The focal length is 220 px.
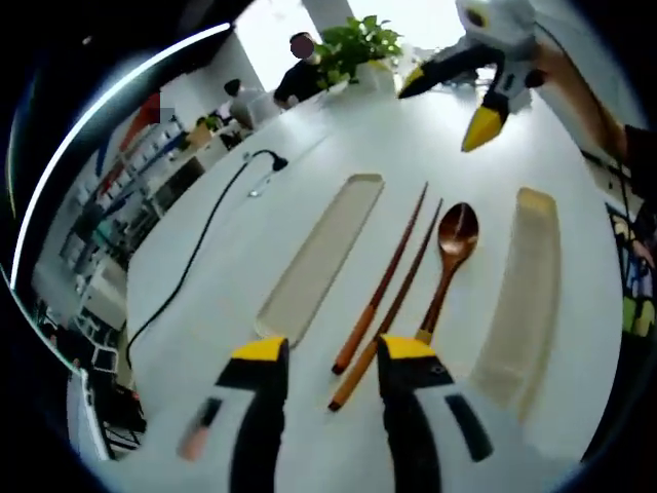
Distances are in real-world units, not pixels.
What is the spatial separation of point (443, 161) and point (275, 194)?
0.277 m

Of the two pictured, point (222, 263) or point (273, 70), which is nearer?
point (222, 263)

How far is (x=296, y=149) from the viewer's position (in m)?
0.480

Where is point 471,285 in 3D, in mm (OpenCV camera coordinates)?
(112, 34, 148)

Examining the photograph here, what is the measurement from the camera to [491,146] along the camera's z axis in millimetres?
250

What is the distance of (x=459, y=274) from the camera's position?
15.8 cm

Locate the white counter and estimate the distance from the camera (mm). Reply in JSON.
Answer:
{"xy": [236, 267], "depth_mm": 269}

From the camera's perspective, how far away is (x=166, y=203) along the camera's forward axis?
281.6 centimetres

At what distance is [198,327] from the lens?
0.223m

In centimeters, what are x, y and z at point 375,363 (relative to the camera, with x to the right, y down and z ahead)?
(3.0, 8.8, 14.1)

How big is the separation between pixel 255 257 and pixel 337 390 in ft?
0.635

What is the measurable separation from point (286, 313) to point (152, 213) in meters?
3.720

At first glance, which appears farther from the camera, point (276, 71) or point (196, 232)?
point (276, 71)

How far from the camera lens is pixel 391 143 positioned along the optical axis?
34.1 centimetres

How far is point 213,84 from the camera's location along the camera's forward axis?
3.179 meters

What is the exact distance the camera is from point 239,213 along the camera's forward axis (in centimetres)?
36.9

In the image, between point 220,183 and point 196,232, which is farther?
point 220,183

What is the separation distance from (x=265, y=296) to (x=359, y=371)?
129 millimetres

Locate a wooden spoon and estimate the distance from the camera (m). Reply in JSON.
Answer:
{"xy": [449, 262], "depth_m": 0.162}
